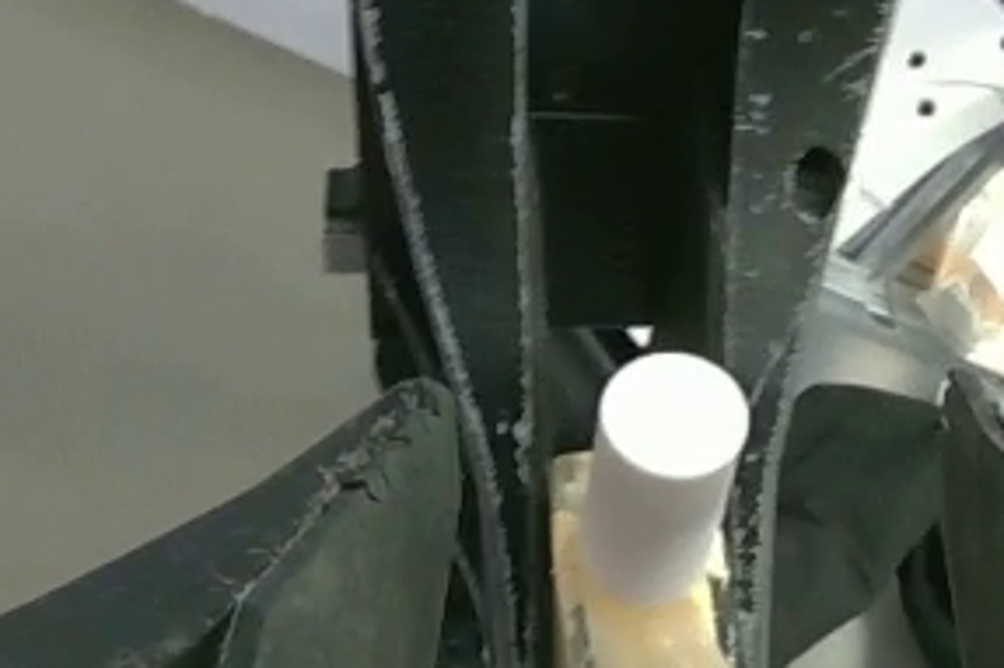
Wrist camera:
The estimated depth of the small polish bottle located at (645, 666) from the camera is 16 cm.
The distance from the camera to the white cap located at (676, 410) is 14 cm.
